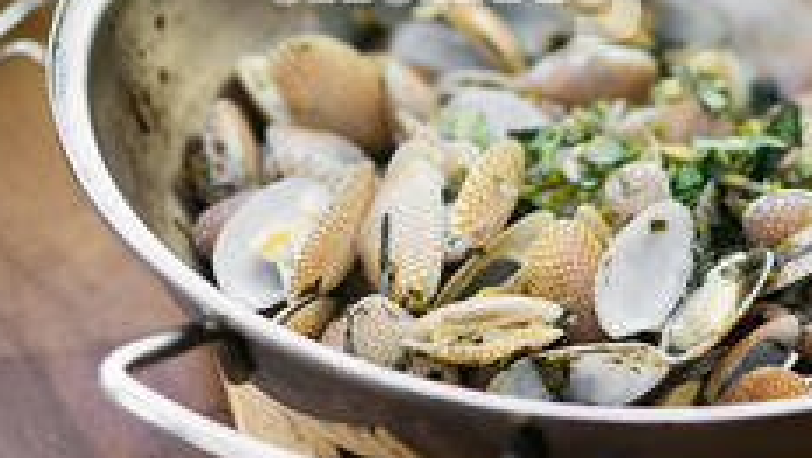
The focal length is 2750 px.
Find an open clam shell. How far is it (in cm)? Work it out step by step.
Position in the image: (586, 375)
Opposite edges: (491, 382), (670, 368)
Span in the image = sqrt((670 - 491)^2 + (382 - 368)^2) = 180 px
Real span ≈ 4.4 cm
Depth = focal length * real span / span in the image = 2750 * 4.4 / 180 = 67.2 cm
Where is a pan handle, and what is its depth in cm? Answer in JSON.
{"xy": [281, 456], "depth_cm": 60.6}
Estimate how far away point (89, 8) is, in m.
0.73
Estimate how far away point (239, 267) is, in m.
0.72
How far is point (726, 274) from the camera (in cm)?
69.2
